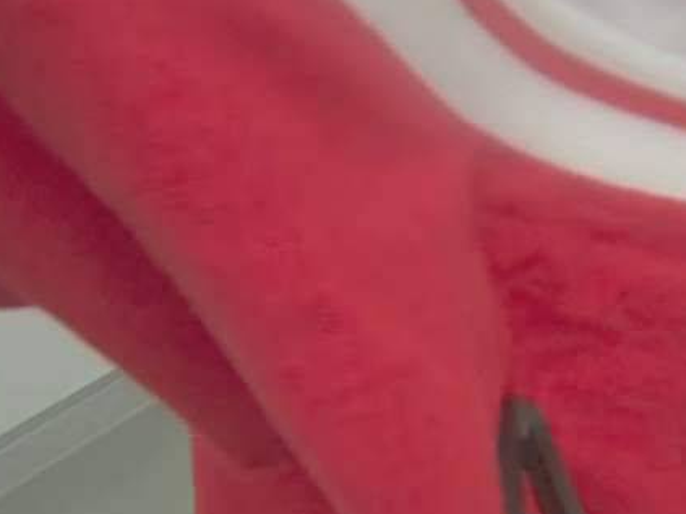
1. Can you tell how far the spot at 55,359 is from the camera? Reply in plain English.
The distance between the lens and the spot at 55,359 is 0.916 meters.
2. What distance separates the spot at 93,474 from the camera? Reply in plain English.
Judging by eye, the spot at 93,474 is 0.957 meters from the camera.
3. Find the depth of the spot at 115,500. Reply in plain English.
From the viewpoint of this photo, the spot at 115,500 is 0.912 meters away.
4. How far away from the viewer does the spot at 119,446 sit? Reply in plain English.
Along the camera's viewing axis, the spot at 119,446 is 0.997 meters out.
5. Give the 3D distance separating the spot at 55,359 and the spot at 119,446. Reply in plain English.
The distance separating the spot at 55,359 and the spot at 119,446 is roughly 0.148 meters.
